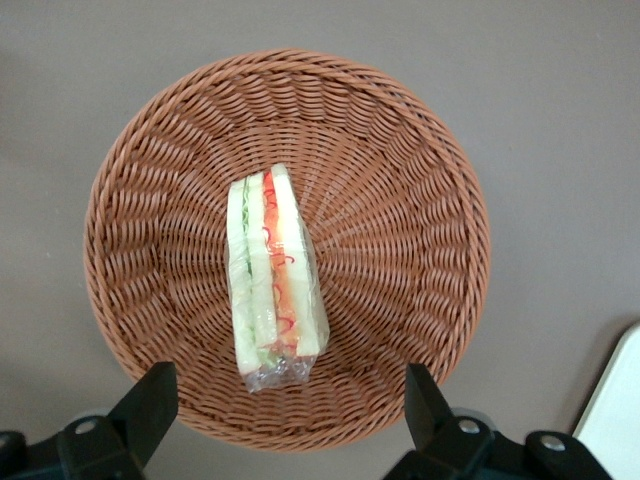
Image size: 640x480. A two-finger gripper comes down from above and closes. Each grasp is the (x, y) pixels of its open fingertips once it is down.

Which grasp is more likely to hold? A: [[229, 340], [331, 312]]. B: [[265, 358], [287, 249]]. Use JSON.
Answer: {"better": "A", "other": "finger_hits_object"}

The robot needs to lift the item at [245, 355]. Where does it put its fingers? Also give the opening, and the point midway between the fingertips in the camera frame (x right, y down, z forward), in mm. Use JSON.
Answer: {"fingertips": [[205, 310], [340, 278]], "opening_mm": 86, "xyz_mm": [-31, 30, 238]}

